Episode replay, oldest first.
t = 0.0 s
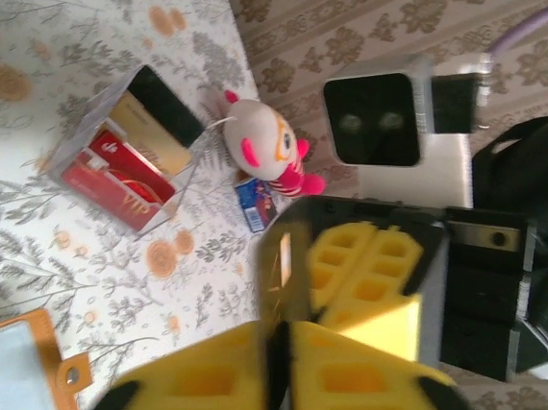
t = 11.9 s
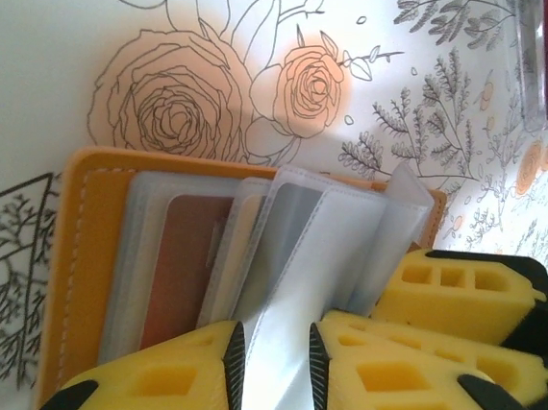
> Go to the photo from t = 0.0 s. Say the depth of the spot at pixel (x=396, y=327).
114 millimeters
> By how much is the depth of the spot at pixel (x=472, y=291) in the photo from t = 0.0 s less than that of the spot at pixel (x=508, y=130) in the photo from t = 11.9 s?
55 millimeters
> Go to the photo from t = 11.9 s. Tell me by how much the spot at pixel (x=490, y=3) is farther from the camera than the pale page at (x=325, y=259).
50 millimeters
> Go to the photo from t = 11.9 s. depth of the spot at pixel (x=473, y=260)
134 millimeters
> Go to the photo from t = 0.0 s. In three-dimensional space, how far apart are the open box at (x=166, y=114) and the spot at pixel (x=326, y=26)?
429 millimeters
